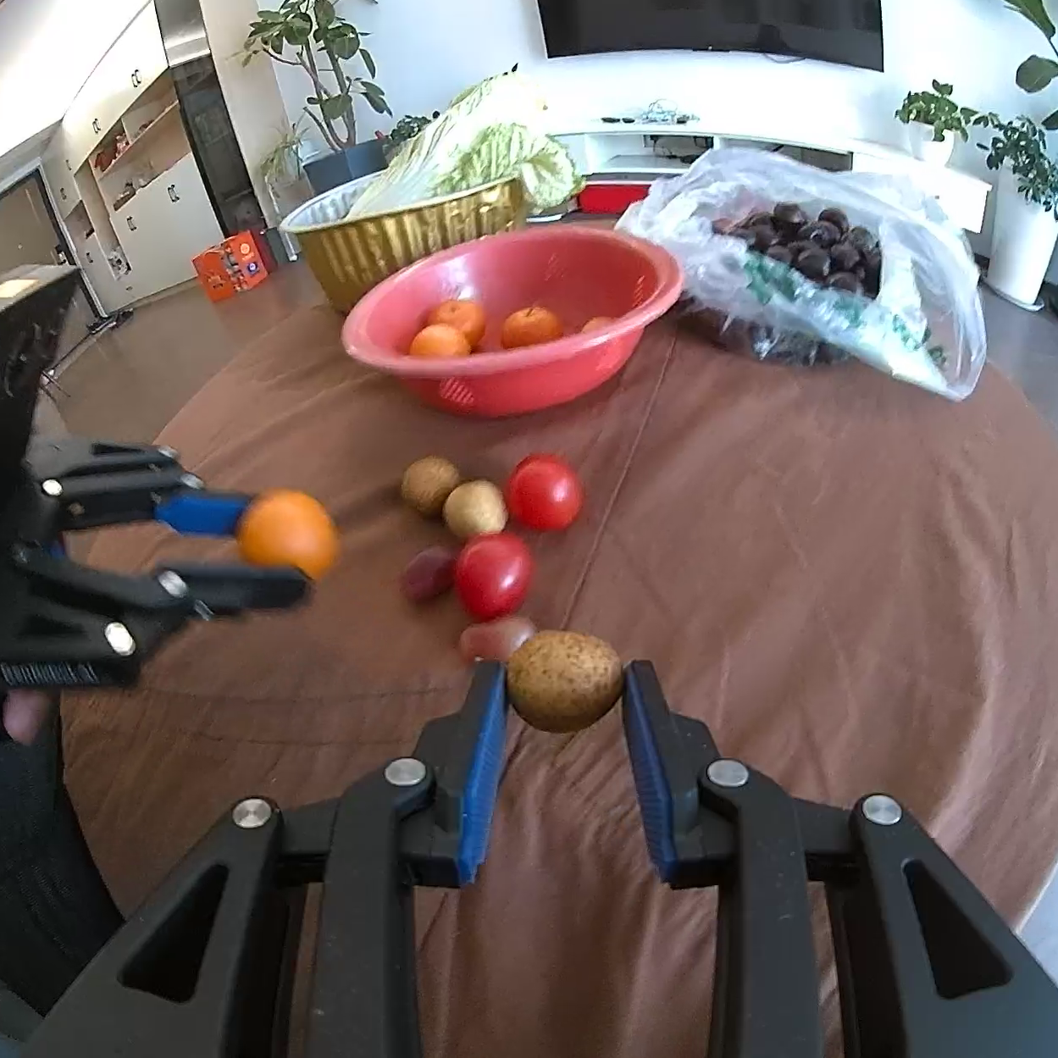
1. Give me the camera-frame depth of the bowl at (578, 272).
approximately 32.3 cm
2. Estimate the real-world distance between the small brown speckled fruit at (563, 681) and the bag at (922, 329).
approximately 33.5 cm
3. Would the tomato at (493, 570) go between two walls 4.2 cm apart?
yes
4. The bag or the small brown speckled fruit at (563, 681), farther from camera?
the bag
